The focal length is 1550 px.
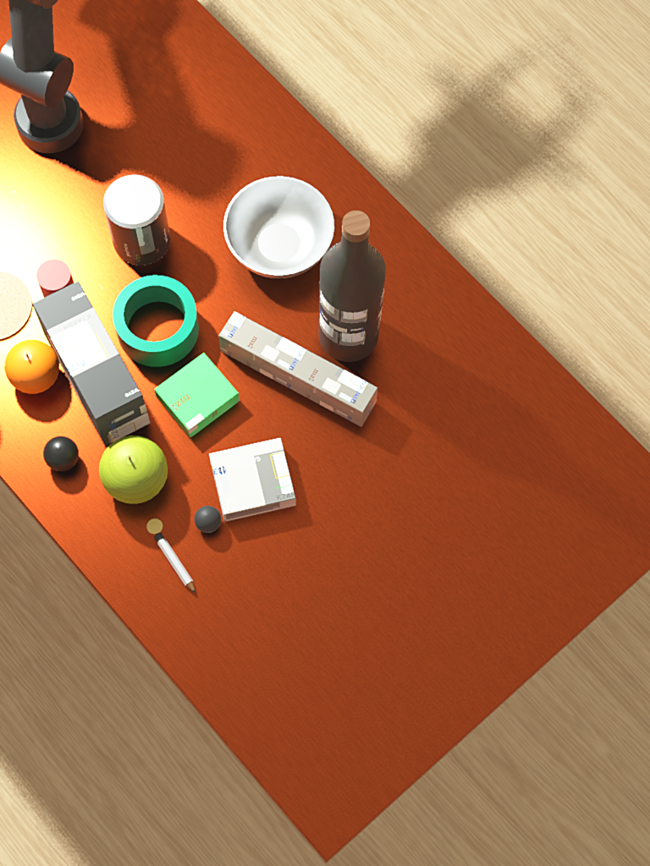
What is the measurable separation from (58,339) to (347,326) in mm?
344

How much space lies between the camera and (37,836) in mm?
2497

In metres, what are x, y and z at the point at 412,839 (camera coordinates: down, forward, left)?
(0.659, 2.503, -0.142)

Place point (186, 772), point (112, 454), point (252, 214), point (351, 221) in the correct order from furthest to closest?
1. point (186, 772)
2. point (252, 214)
3. point (112, 454)
4. point (351, 221)

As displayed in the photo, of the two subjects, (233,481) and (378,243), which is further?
(378,243)

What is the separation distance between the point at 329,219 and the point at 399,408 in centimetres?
25.9

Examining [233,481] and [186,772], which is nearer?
[233,481]

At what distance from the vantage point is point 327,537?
186.1 cm

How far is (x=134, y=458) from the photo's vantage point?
1.813 meters

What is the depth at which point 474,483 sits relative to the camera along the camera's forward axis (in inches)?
74.30

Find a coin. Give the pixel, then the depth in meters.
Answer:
(154, 526), 1.861 meters

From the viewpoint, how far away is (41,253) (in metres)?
1.986

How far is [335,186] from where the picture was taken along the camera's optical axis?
202.4cm

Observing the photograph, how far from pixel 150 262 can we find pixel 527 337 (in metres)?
0.490

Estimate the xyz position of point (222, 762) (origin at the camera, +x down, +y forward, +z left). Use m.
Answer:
(0.542, 2.541, 0.169)

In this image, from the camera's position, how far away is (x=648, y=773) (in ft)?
8.346

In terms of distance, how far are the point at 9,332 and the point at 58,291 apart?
0.388 ft

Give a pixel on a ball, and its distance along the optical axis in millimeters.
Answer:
(207, 519), 1834 millimeters

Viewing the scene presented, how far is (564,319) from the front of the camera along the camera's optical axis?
2821mm
